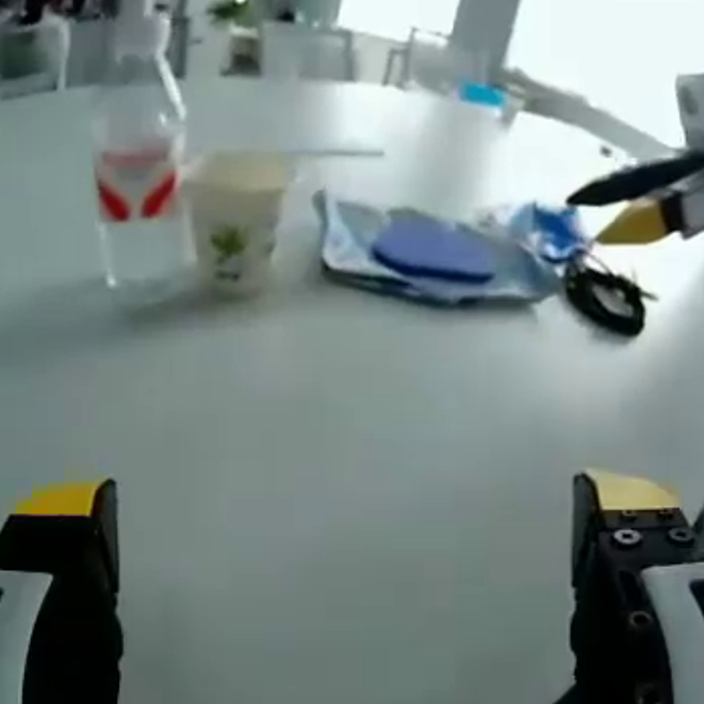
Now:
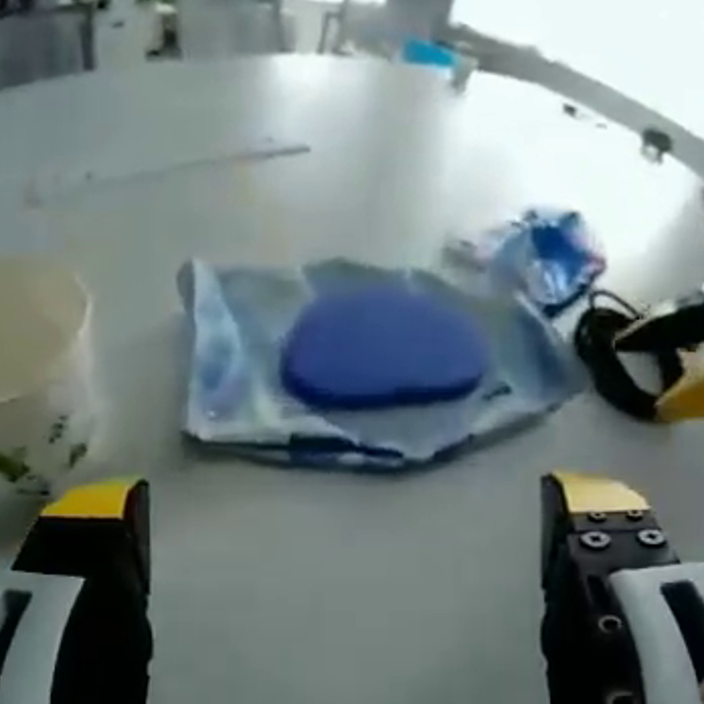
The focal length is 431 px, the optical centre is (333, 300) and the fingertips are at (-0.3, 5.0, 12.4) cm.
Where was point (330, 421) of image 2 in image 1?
[402, 276]
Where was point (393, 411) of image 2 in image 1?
[438, 279]
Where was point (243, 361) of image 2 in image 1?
[352, 243]
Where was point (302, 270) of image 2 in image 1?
[386, 210]
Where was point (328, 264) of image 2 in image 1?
[402, 209]
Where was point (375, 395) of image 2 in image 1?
[428, 269]
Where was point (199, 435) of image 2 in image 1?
[329, 265]
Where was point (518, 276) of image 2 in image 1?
[524, 233]
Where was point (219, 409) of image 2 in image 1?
[340, 258]
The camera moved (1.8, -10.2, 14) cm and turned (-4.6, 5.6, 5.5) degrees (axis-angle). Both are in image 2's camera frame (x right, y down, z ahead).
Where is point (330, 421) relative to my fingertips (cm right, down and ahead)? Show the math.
In image 1: (402, 276)
Lens distortion: small
Without the rotation = (402, 276) rotated by (4.6, -5.6, -5.5) degrees = (355, 237)
Disparity in y = 237 - 421 = -184 px
Pixels from centre = 237 - 300 = -63 px
Depth = (focal length * move down - pixels from centre * move ahead) / disparity = (431 * (-10.2) - (-63) * 14) / (-184) = (-4396.2 - (-882)) / (-184) = -3514.2 / (-184) = 19.1 cm
Right of the camera = (x - centre x) * depth / focal length = (330 - 333) * 19.1 / 431 = -0.1 cm
Down from the camera = (y - centre y) * depth / focal length = (421 - 300) * 19.1 / 431 = 5.4 cm
Offset = (right, down, depth) - fingertips = (-0.1, 5.4, 19.1) - (-0.3, 5.0, 12.4) = (0.2, 0.4, 6.7) cm
Between the fingers? no
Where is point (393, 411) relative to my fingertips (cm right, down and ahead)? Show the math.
In image 1: (438, 279)
Lens distortion: small
Without the rotation = (438, 279) rotated by (4.6, -5.6, -5.5) degrees = (391, 237)
Disparity in y = 237 - 411 = -174 px
Pixels from centre = 237 - 300 = -63 px
Depth = (focal length * move down - pixels from centre * move ahead) / disparity = (431 * (-10.2) - (-63) * 14) / (-174) = (-4396.2 - (-882)) / (-174) = -3514.2 / (-174) = 20.2 cm
Right of the camera ≈ 2.9 cm
Down from the camera ≈ 5.4 cm
Offset = (right, down, depth) - fingertips = (2.9, 5.4, 20.2) - (-0.3, 5.0, 12.4) = (3.2, 0.4, 7.8) cm
Between the fingers? no
